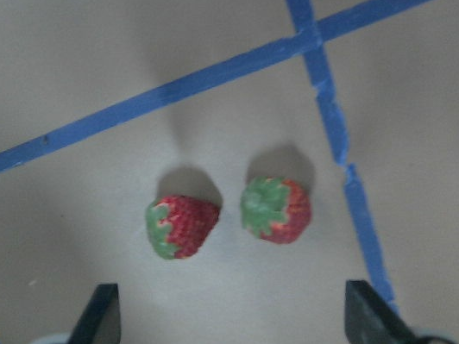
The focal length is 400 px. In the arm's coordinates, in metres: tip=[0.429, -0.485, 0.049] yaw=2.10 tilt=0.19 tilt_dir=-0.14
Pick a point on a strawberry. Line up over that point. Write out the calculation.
Strawberry: at (179, 221)
Spot straight below the gripper: (234, 235)
Error right in the picture: about -0.024 m
Error up in the picture: about 0.019 m
Picture right, in the arm's axes = (cos(yaw), sin(yaw)) = (cos(2.10), sin(2.10)) = (-0.505, 0.863)
Picture up, in the arm's axes = (-sin(yaw), cos(yaw)) = (-0.863, -0.505)
Move = error right * picture right + error up * picture up = -0.024 * (-0.505, 0.863) + 0.019 * (-0.863, -0.505) = (-0.004, -0.030) m
Goal = tip + move = (0.429, -0.485) + (-0.004, -0.030) = (0.425, -0.515) m
Length of the move = sqrt((-0.004)^2 + (-0.030)^2) = 0.030 m
Already lined up (within 0.02 m)? 0.030 >= 0.02, so no
